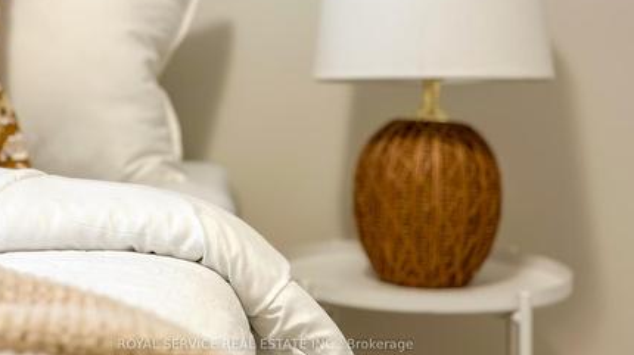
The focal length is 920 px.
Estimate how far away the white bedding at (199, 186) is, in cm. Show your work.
Opposite edges: (168, 186), (236, 213)
Physical span ≈ 10.7 cm
Span in pixels = √((236 - 168)² + (213 - 186)²) = 73 px
Depth = focal length × physical span / span in pixels = 920 × 10.7 / 73 = 134.8 cm
